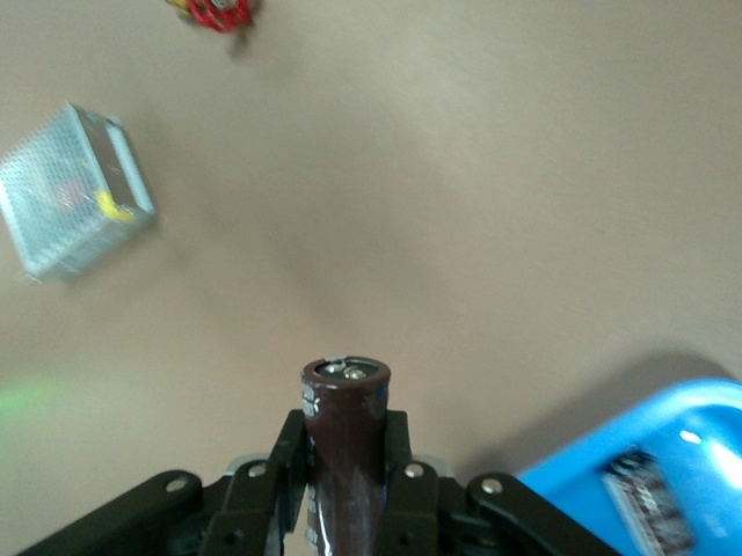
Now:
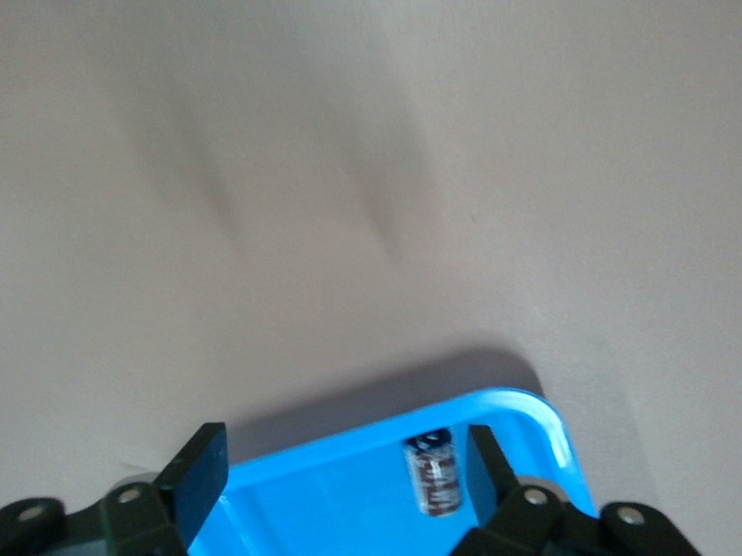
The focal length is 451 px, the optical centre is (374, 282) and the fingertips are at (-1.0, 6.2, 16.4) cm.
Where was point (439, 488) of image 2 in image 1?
[660, 520]
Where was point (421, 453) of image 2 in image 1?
[623, 477]
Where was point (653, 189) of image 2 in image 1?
out of view
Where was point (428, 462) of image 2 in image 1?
[633, 486]
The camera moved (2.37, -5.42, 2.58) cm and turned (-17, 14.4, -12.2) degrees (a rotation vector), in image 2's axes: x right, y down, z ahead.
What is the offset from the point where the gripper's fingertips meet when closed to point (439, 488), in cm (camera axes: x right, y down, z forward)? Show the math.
Same point in image 1: (660, 520)
Lens distortion: small
With the camera's turn undone = (660, 520) rotated by (17, -14.4, 12.2) degrees = (469, 387)
Shift in y = 387 − 488 = -101 px
Pixels from centre = 387 − 282 = 105 px
Depth = (focal length × move down − pixels from centre × move ahead) ÷ shift = (451 × (-5.42) − 105 × 2.58) ÷ (-101) = (-2444.42 − 270.9) ÷ (-101) = -2715.32 ÷ (-101) = 26.9 cm
Right of the camera = (x − centre x) × depth ÷ focal length = (439 − 374) × 26.9 ÷ 451 = 3.9 cm
Down from the camera = (y − centre y) × depth ÷ focal length = (488 − 282) × 26.9 ÷ 451 = 12.3 cm
From the fingertips = (right, down, depth) − fingertips = (3.9, 12.3, 26.9) − (-1.0, 6.2, 16.4) = (4.9, 6.1, 10.5) cm
Between the fingers? no
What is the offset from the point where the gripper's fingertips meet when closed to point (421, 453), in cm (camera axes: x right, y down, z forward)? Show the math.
Same point in image 1: (623, 477)
Lens distortion: small
With the camera's turn undone = (623, 477) rotated by (17, -14.4, 12.2) degrees = (452, 352)
Shift in y = 352 − 453 = -101 px
Pixels from centre = 352 − 282 = 70 px
Depth = (focal length × move down − pixels from centre × move ahead) ÷ shift = (451 × (-5.42) − 70 × 2.58) ÷ (-101) = (-2444.42 − 180.6) ÷ (-101) = -2625.02 ÷ (-101) = 26.0 cm
Right of the camera = (x − centre x) × depth ÷ focal length = (421 − 374) × 26.0 ÷ 451 = 2.7 cm
Down from the camera = (y − centre y) × depth ÷ focal length = (453 − 282) × 26.0 ÷ 451 = 9.9 cm
From the fingertips = (right, down, depth) − fingertips = (2.7, 9.9, 26.0) − (-1.0, 6.2, 16.4) = (3.7, 3.7, 9.6) cm
Between the fingers? no
